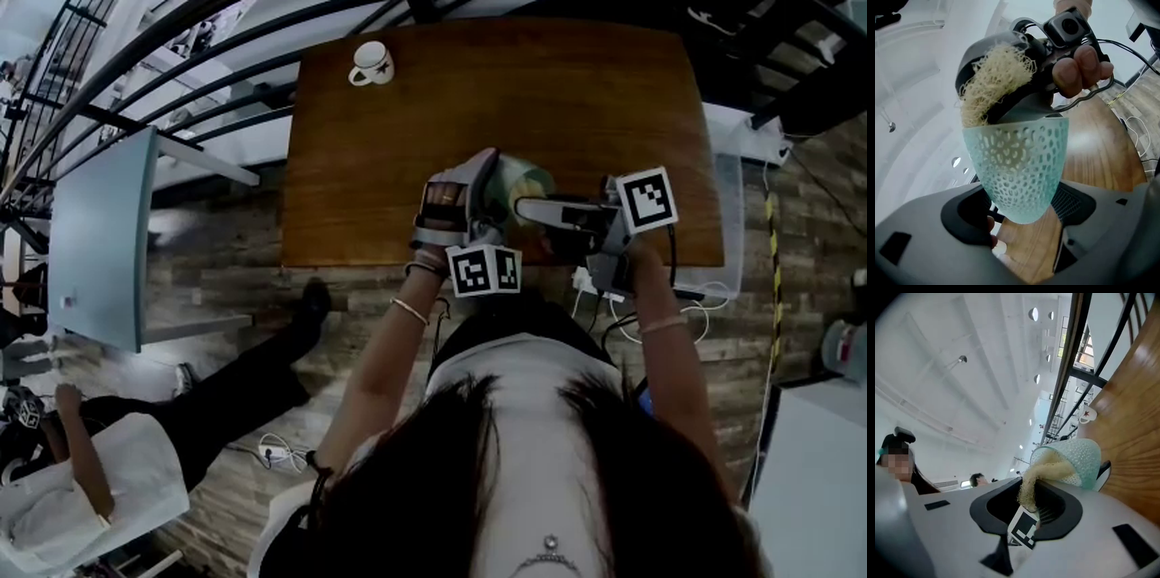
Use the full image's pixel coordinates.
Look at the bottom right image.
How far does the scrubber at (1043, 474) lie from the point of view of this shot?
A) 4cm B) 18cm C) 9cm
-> C
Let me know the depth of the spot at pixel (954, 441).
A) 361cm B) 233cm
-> B
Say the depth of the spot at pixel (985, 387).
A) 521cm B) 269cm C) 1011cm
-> B
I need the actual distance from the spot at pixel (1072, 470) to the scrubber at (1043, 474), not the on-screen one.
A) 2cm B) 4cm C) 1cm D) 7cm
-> B
